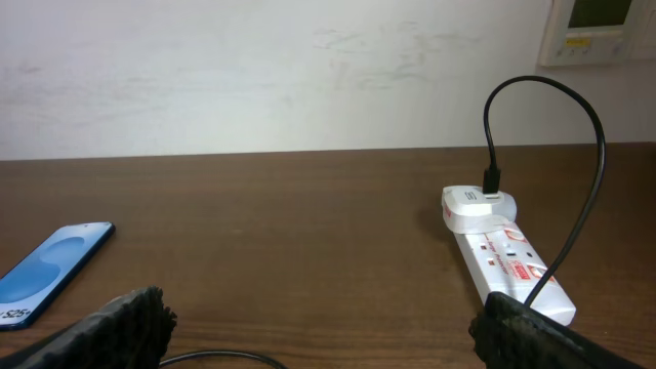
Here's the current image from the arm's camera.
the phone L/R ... left
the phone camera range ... 343 millimeters
